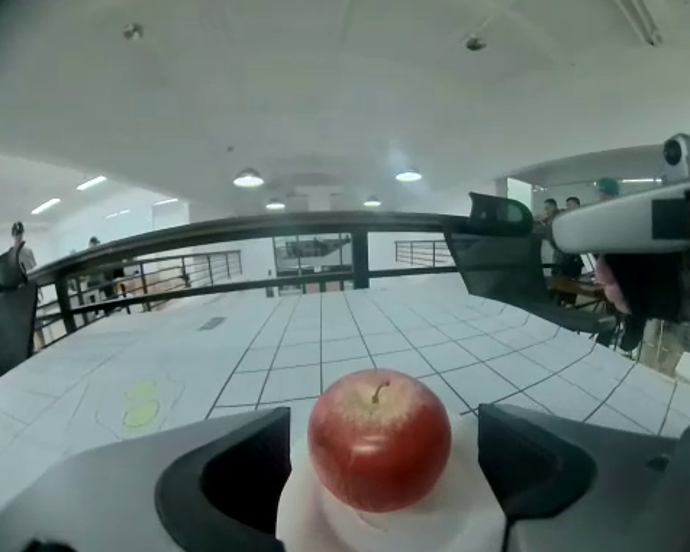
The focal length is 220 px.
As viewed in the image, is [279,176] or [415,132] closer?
[415,132]

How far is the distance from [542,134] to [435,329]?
3913 millimetres

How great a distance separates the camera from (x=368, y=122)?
12.853 ft

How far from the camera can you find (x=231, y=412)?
190 millimetres

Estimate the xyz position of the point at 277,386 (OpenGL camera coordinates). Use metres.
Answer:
(-0.081, -0.123, -0.232)

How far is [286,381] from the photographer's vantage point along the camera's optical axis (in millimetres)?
240

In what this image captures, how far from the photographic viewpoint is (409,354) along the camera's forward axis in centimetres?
27.3

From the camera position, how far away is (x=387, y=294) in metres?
0.628

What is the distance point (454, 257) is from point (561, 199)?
5.005m

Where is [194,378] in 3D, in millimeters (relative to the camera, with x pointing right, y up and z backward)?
(-202, -127, -251)

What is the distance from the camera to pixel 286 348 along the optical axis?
1.072ft

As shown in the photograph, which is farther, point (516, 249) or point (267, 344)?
point (516, 249)

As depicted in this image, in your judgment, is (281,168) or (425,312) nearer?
(425,312)

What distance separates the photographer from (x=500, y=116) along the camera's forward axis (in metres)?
2.684

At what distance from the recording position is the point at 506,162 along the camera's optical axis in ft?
9.618

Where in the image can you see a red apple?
(377, 439)

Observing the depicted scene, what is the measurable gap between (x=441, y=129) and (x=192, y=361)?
5.404 m

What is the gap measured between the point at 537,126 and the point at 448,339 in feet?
13.093
